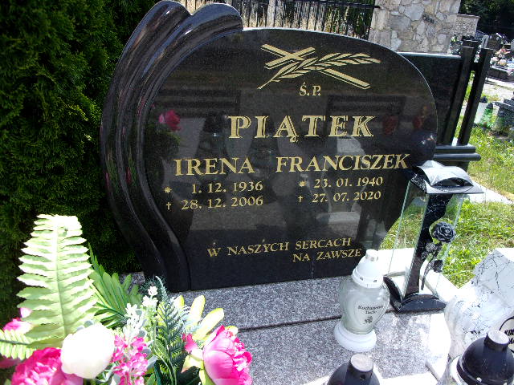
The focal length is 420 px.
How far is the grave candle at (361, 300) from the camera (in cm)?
117.9
